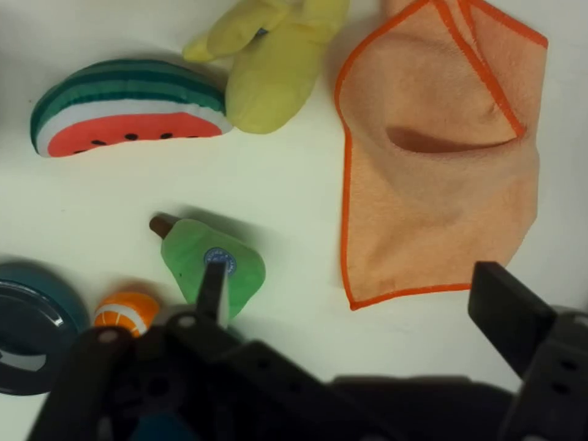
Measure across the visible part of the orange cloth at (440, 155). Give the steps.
True size: about 12.9 cm
Opposite edges: (344, 155), (538, 155)
Apparent size = 538 - 344 = 194 px
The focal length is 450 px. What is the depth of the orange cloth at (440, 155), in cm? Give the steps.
Depth = focal length * true size / apparent size = 450 * 12.9 / 194 = 29.9 cm
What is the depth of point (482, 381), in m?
0.43
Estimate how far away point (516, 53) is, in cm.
29.8
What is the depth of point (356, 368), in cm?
41.7
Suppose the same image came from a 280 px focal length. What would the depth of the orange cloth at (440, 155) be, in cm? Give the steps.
Depth = focal length * true size / apparent size = 280 * 12.9 / 194 = 18.6 cm
